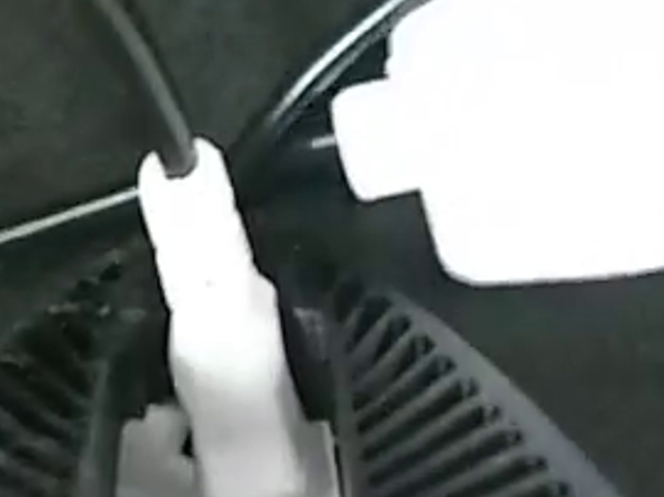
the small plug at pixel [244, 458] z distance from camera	11.9 cm.
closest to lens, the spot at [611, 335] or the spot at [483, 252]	The spot at [483, 252].
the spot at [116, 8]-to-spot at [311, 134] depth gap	2.8 cm.
